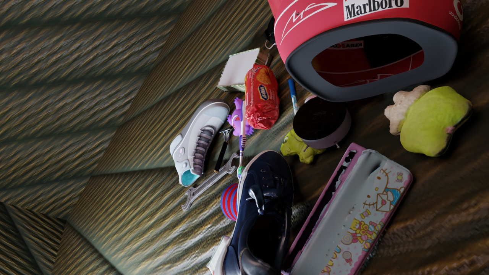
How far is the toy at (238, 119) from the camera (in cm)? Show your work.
Opposite edges: (235, 98), (249, 135)
True size ≈ 9.9 cm
Size in the image = √((249 - 235)² + (135 - 98)²) = 40 px
Focal length ≈ 350 px
Distance from the camera = focal length × true size / size in the image = 350 × 9.9 / 40 = 86.6 cm
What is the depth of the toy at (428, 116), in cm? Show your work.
Opposite edges: (384, 113), (471, 113)
True size ≈ 11.2 cm
Size in the image = 471 - 384 = 87 px
Distance from the camera = focal length × true size / size in the image = 350 × 11.2 / 87 = 45.1 cm
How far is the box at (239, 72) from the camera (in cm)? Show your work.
Opposite edges: (260, 48), (221, 90)
True size ≈ 16.4 cm
Size in the image = √((260 - 221)² + (90 - 48)²) = 57 px
Distance from the camera = focal length × true size / size in the image = 350 × 16.4 / 57 = 100.7 cm
